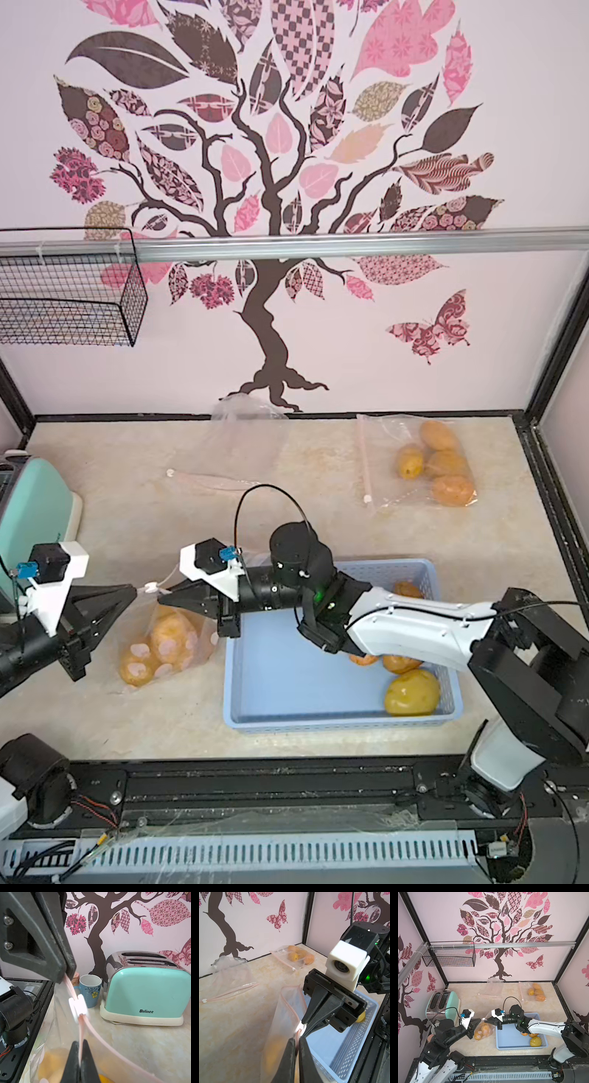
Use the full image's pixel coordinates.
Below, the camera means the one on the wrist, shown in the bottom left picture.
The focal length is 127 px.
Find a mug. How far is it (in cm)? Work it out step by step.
Pixel: (90, 990)
Endpoints: (82, 975), (98, 998)
Span in the image = √((98 - 82)² + (998 - 975)²) = 28 px
Physical span ≈ 9.9 cm
Distance = focal length · physical span / span in the image = 127 · 9.9 / 28 = 44.9 cm
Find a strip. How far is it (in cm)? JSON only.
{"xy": [80, 1043], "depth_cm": 8.6}
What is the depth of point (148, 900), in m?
0.470
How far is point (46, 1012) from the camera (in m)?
0.466
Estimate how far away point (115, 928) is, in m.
0.522
